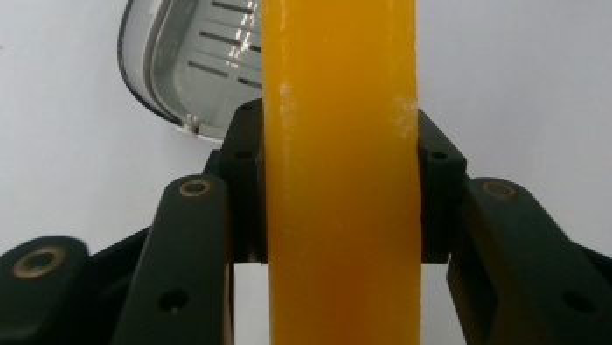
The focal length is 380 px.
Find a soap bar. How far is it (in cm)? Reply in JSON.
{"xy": [340, 105], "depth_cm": 8.0}
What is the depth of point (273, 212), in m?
0.081
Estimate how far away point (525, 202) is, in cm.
7.2
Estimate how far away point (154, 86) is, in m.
0.178
